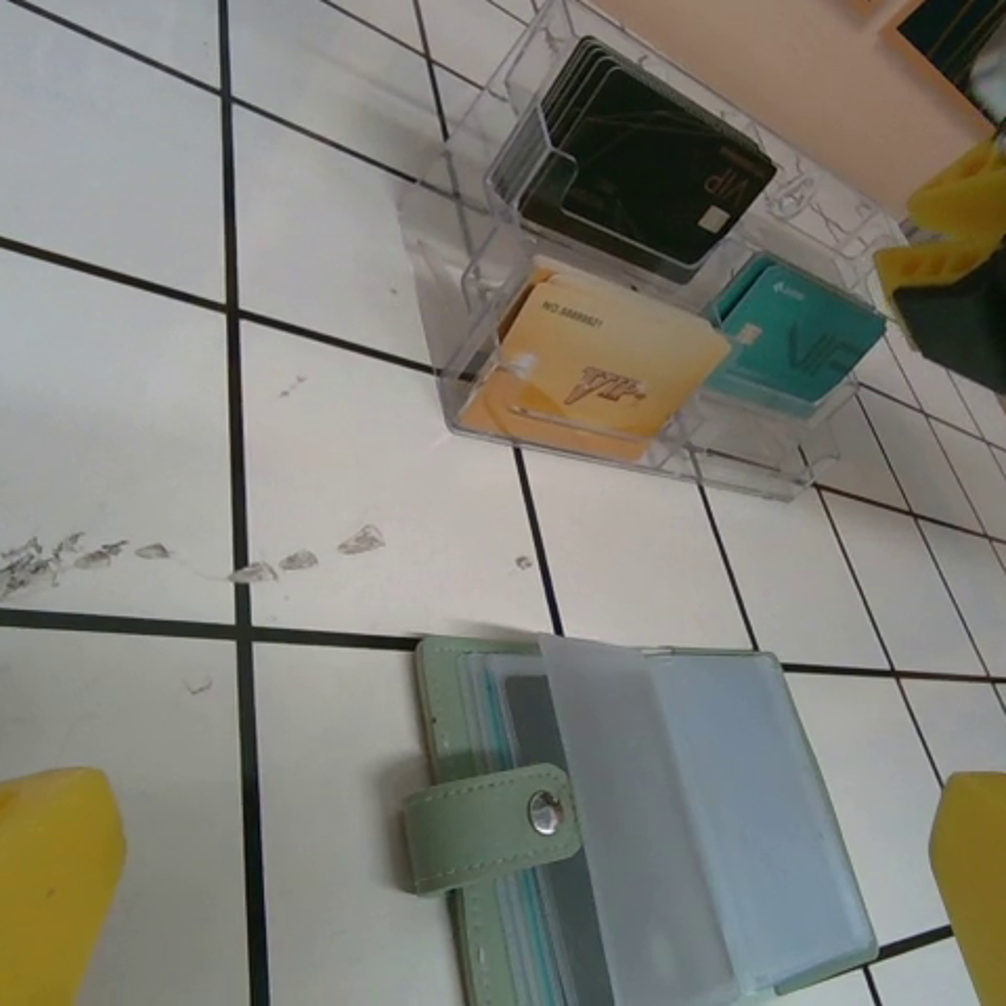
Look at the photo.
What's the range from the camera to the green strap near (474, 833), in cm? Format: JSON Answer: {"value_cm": 18.3}
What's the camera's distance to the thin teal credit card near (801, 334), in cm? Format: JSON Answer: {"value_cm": 33.6}
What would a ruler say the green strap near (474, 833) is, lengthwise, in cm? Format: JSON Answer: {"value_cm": 4.0}
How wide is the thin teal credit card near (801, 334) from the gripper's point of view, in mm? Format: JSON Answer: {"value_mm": 48}
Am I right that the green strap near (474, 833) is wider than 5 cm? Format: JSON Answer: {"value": false}
